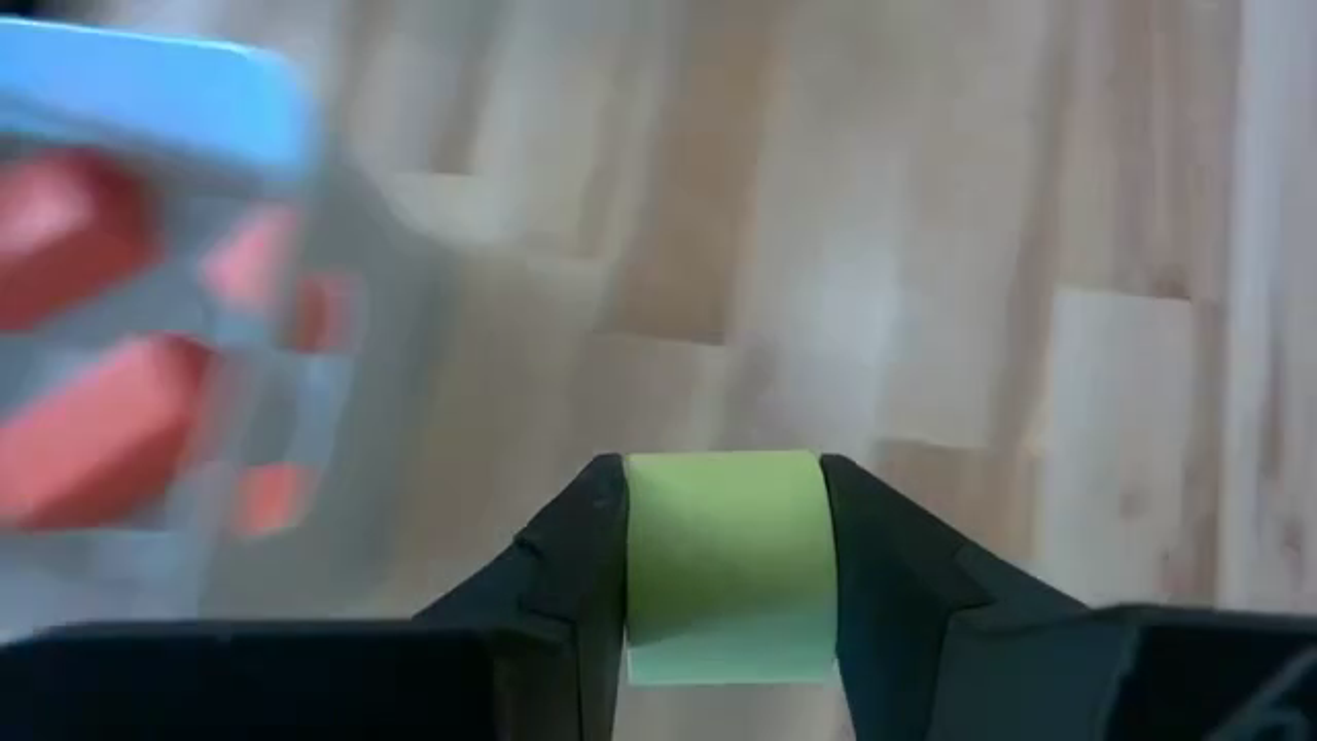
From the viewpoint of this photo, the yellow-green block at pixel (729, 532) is 3.4 in away.
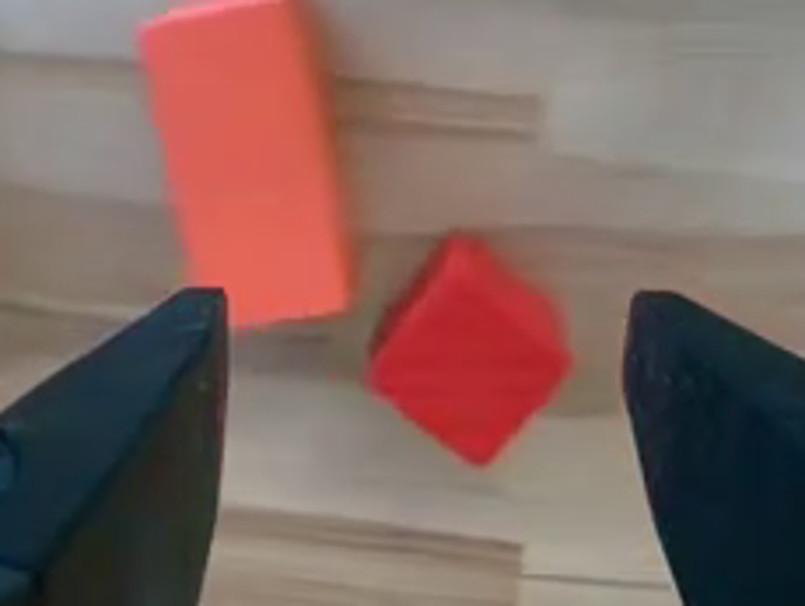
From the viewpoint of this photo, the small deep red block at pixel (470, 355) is 8.5 in away.
